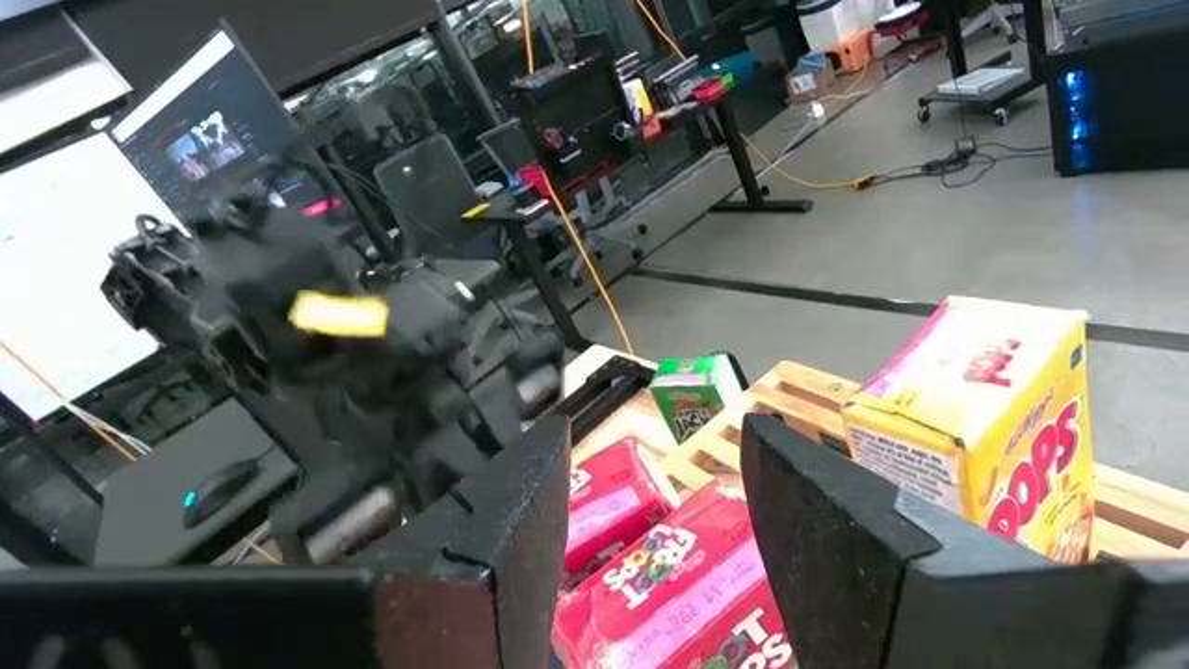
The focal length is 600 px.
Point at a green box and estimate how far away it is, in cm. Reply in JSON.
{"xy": [695, 389], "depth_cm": 55.9}
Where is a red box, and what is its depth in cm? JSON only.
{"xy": [675, 606], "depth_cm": 16.2}
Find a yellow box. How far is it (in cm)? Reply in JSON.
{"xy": [968, 417], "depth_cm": 17.2}
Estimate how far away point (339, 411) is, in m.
0.313
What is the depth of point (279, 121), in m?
0.997
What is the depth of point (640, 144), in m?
2.583
